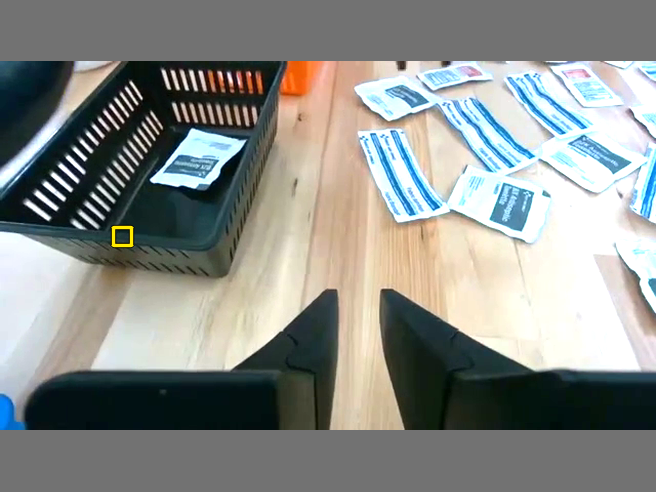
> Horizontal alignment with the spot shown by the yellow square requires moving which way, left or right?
left
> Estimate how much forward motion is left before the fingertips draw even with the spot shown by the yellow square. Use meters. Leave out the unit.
0.034
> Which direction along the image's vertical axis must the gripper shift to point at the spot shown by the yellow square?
up
